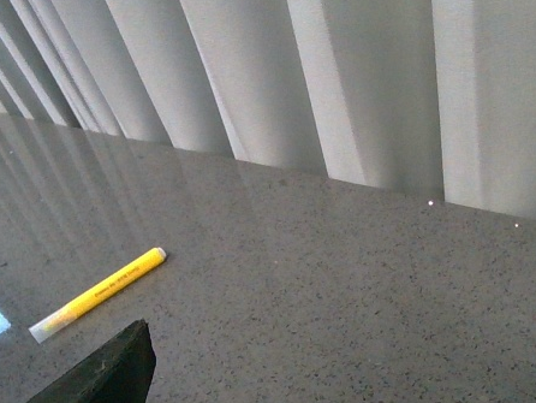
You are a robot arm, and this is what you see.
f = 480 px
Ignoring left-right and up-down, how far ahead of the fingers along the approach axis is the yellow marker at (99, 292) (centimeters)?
28.1 centimeters
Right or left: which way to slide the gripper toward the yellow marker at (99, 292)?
Left
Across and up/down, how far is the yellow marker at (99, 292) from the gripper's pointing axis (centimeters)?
Left: 19.9 centimeters and down: 20.7 centimeters
